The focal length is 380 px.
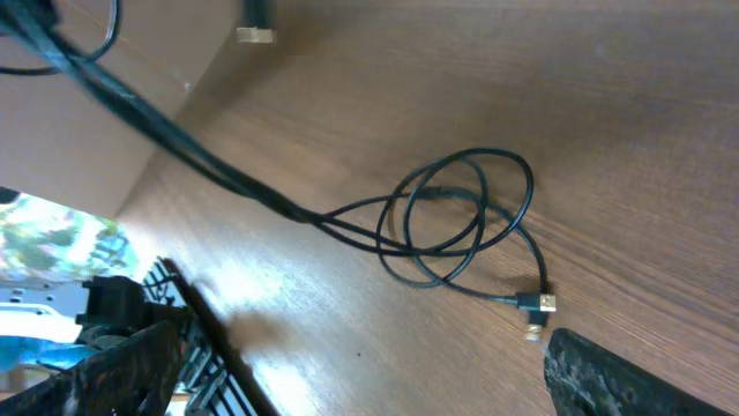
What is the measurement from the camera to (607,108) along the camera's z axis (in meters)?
0.364

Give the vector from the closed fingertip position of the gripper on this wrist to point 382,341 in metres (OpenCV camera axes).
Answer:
(0.018, 0.111, 0.312)

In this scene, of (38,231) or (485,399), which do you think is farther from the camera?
(38,231)

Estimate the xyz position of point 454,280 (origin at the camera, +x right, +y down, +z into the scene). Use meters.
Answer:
(0.091, 0.075, 0.387)

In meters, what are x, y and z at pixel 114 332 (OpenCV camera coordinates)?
(-0.312, 0.155, 0.461)

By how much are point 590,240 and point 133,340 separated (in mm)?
353

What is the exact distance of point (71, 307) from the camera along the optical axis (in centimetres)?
44.2

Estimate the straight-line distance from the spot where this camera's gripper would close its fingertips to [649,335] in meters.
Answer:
0.294

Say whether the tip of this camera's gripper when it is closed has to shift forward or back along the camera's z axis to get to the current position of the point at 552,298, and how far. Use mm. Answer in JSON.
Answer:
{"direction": "forward", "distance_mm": 234}

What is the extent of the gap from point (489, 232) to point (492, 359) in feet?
0.400

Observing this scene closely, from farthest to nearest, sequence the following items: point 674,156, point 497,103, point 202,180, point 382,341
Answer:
1. point 202,180
2. point 497,103
3. point 382,341
4. point 674,156

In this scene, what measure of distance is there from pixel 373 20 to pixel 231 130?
362mm

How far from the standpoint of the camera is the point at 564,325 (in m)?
0.317

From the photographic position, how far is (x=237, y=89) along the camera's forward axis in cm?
83.7

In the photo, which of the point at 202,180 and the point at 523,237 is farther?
the point at 202,180

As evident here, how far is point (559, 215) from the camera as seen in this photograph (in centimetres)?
35.2

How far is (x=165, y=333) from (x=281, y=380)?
16.76 inches

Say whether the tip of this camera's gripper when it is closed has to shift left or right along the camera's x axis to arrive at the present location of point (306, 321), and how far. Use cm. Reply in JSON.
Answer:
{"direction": "left", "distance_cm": 7.6}

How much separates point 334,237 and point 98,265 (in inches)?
101.42

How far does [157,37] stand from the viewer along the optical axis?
896 mm

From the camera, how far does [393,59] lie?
0.574 m

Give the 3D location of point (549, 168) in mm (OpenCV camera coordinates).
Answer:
(184, -39, 375)

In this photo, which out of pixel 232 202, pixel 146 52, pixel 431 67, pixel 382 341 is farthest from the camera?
pixel 146 52

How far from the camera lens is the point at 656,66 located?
35.4cm

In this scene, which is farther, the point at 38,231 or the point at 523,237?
the point at 38,231

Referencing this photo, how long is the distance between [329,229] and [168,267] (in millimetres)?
391

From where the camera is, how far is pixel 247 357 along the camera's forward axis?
1.682ft
